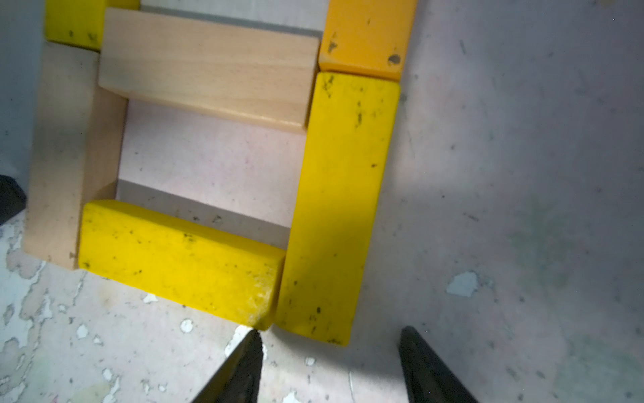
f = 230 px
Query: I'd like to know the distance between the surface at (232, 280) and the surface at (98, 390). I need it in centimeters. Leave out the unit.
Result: 11.5
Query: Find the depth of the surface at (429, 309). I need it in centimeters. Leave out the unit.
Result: 9.5
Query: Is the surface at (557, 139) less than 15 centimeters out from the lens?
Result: Yes
